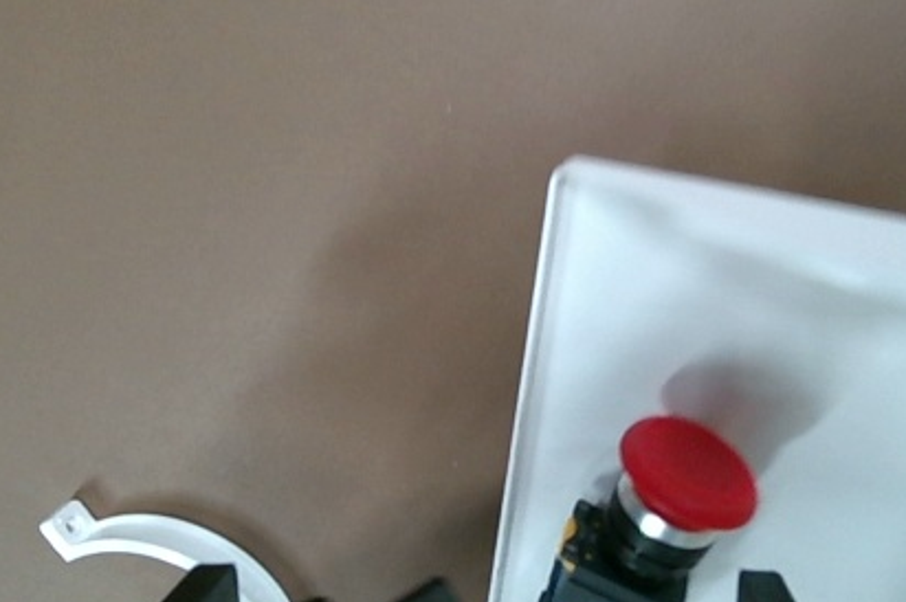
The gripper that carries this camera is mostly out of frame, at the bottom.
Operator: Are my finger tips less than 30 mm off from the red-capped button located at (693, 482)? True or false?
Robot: false
